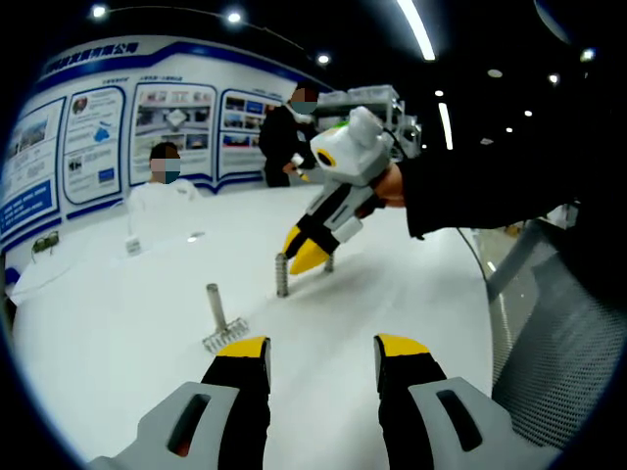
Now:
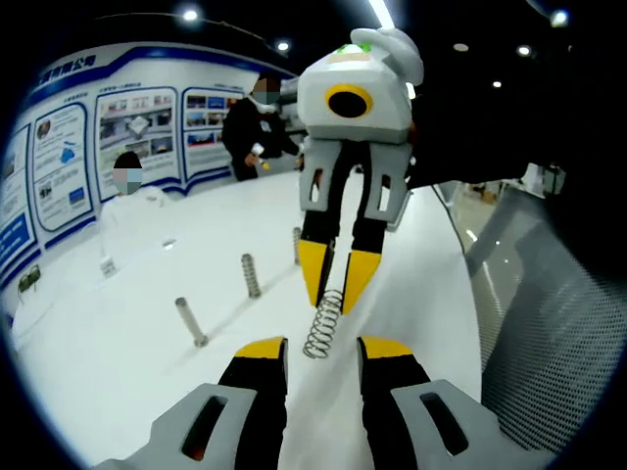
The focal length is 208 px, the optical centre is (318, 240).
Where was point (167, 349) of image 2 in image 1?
[185, 332]
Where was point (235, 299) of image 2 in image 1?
[262, 294]
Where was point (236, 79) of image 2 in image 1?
[275, 87]
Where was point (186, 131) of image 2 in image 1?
[223, 131]
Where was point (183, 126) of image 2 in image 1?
[220, 126]
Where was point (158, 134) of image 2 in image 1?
[194, 130]
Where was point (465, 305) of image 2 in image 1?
[481, 326]
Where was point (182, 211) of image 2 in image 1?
[212, 208]
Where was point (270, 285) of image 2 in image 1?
[298, 287]
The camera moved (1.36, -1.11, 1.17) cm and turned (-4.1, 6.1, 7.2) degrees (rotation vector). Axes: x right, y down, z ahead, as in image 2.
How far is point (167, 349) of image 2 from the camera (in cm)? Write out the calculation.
Match in image 1: (185, 332)
Lens distortion: too large to triangulate
Depth ~ 15.7 cm
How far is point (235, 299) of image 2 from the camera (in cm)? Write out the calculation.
Match in image 1: (262, 294)
Lens distortion: too large to triangulate
Depth ~ 24.3 cm
